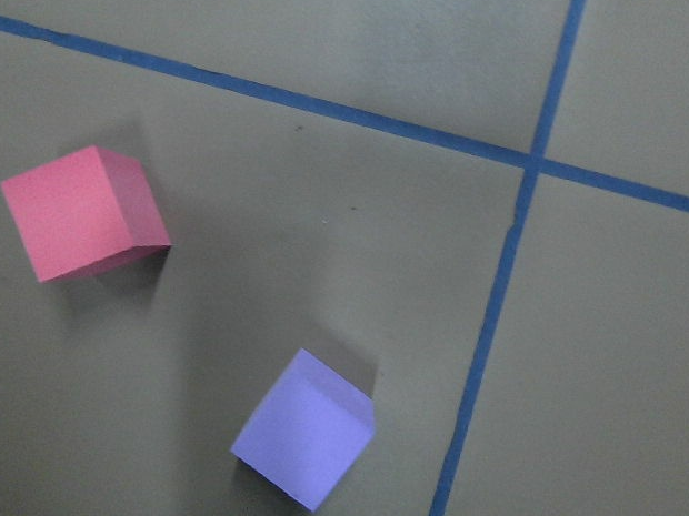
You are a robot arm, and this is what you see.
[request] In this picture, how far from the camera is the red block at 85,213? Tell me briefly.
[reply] Roughly 0.293m from the viewpoint.
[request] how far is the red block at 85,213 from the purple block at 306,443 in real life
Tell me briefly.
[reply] Around 0.181m, point to point.
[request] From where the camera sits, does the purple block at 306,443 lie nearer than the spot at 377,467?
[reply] Yes
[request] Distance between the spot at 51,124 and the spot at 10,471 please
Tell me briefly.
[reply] Roughly 0.245m in a straight line.
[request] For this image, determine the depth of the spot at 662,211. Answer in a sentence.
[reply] It's roughly 0.345m from the lens.
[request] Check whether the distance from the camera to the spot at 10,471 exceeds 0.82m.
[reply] No
